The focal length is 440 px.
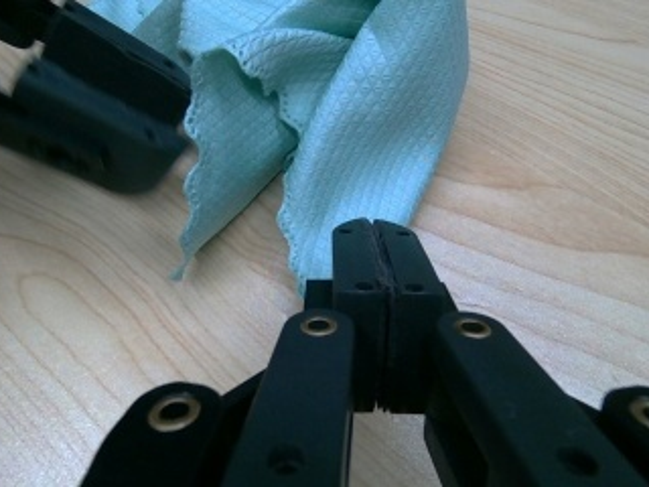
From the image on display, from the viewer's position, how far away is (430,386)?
2.97 inches

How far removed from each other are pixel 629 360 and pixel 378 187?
3.15 inches

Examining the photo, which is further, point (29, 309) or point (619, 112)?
point (619, 112)

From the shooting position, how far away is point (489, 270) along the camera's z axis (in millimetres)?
128

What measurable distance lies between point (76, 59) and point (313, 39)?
0.213ft

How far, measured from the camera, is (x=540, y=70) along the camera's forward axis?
17.6cm

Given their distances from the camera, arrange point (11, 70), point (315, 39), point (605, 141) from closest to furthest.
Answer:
point (315, 39), point (605, 141), point (11, 70)

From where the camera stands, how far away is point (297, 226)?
0.120 m

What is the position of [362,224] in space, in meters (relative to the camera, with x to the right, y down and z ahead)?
(0.009, -0.004, 0.102)

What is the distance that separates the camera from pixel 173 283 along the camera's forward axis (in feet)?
0.427

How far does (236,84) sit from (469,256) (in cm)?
8.1

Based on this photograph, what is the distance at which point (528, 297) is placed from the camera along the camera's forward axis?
0.124 m

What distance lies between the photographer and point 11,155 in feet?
0.523

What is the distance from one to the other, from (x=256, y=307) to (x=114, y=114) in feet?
0.214

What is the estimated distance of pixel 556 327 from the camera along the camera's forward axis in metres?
0.118

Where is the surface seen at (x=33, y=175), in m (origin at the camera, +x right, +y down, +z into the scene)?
(-0.101, -0.024, 0.154)

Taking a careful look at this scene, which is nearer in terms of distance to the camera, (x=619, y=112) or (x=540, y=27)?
(x=619, y=112)

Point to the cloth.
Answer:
(362, 112)
